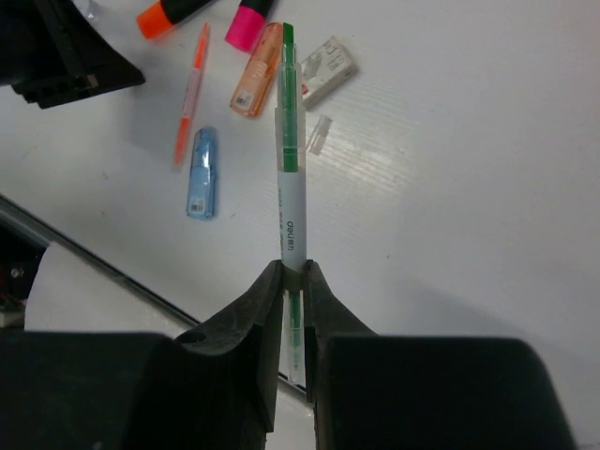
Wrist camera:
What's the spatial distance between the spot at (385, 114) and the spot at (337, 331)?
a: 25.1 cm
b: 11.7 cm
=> a: 25.1 cm
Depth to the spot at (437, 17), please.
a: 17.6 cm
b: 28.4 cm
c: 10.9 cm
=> b: 28.4 cm
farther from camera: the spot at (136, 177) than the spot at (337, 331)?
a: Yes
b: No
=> a: Yes
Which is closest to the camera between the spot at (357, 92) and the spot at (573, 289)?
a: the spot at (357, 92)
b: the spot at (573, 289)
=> b: the spot at (573, 289)
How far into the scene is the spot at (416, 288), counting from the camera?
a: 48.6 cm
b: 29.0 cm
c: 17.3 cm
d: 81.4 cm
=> b: 29.0 cm
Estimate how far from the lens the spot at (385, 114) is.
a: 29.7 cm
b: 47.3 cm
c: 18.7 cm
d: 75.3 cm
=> a: 29.7 cm
